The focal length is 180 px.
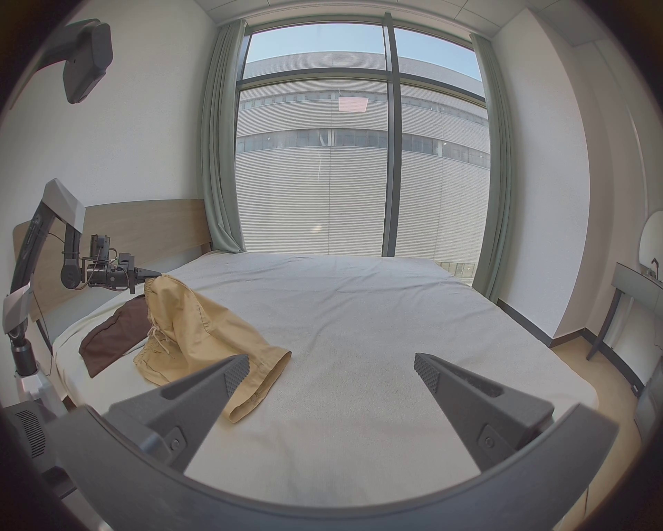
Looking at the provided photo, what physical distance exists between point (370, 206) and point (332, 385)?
1.43 metres

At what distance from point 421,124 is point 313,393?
6.210 feet

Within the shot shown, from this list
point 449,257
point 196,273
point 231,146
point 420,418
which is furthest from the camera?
point 449,257

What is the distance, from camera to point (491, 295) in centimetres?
130.3

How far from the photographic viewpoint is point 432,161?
4.147 feet

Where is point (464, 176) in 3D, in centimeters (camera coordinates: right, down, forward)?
(120.2, -79.2, 126.7)

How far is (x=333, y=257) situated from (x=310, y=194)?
0.59 metres

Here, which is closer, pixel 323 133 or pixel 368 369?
pixel 368 369

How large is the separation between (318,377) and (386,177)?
1.54m

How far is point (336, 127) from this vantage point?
131.1cm

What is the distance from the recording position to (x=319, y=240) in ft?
5.21

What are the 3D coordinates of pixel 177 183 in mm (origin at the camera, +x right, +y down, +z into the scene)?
(-1188, -631, 1044)

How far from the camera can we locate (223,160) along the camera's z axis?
1.21 m

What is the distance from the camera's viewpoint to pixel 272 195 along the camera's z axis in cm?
148.0

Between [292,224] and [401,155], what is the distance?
1083 mm

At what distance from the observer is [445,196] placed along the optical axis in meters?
1.34

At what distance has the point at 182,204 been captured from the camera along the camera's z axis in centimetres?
109.6

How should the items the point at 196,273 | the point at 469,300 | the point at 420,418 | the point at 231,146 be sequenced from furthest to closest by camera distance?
the point at 231,146 → the point at 196,273 → the point at 469,300 → the point at 420,418

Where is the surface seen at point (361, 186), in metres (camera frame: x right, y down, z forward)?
(0.260, -0.677, 1.452)

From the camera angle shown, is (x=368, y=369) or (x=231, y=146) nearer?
(x=368, y=369)

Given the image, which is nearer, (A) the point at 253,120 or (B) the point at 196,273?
(B) the point at 196,273

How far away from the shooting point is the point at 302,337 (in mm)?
508

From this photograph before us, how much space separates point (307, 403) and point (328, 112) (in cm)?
188.2
